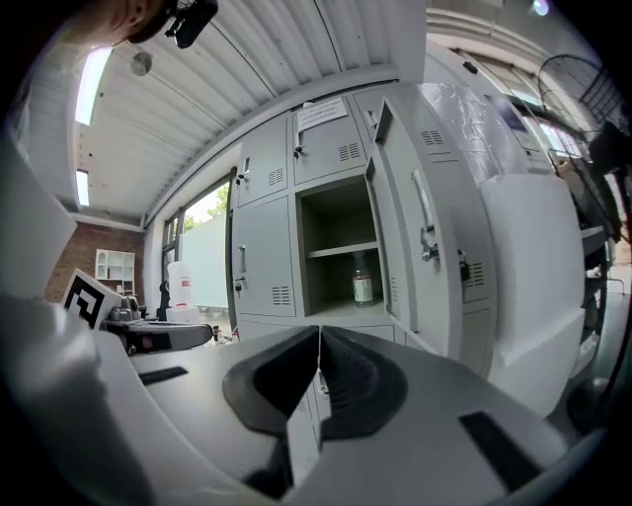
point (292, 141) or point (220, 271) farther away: Point (220, 271)
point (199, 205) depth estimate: 212 cm
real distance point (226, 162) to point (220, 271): 143 cm
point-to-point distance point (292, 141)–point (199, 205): 255 cm
